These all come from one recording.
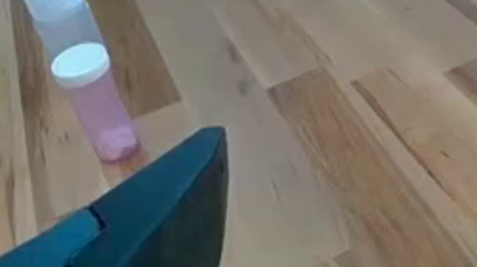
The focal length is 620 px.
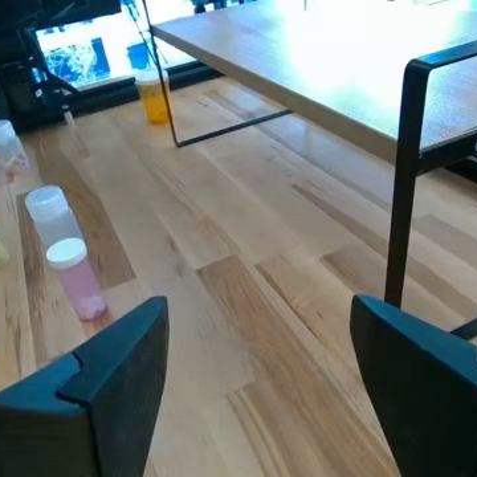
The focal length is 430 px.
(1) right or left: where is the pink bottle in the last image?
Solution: left
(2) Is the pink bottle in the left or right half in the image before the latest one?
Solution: left
